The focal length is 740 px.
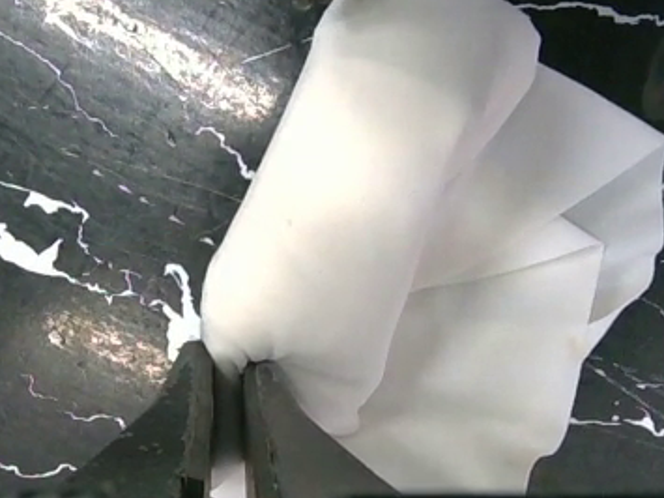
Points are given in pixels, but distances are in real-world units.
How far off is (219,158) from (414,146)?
0.139 feet

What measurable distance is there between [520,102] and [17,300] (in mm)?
113

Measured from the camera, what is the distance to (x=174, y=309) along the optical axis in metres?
0.16

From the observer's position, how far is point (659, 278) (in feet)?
0.52

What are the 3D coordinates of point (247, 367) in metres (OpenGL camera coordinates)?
(-0.015, -0.022, -0.133)

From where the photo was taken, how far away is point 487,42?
128 mm

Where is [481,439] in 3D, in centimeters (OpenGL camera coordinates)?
(3.1, -4.0, -15.7)

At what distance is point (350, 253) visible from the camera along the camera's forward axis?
0.13 metres

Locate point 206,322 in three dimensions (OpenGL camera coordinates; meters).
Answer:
(-0.024, -0.014, -0.137)

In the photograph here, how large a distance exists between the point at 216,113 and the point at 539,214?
6.6 cm

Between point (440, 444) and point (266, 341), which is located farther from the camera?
point (440, 444)

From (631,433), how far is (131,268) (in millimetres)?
114

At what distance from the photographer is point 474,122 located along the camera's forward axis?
0.425 feet

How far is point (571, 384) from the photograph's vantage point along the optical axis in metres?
0.16

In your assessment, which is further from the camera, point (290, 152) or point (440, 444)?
point (440, 444)

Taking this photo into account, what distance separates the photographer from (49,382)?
161 millimetres

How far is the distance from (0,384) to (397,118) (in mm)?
108

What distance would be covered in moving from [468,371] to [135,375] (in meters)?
0.07

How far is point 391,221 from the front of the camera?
0.13m

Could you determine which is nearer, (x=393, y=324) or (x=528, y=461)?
(x=393, y=324)

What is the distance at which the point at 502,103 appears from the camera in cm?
13.2
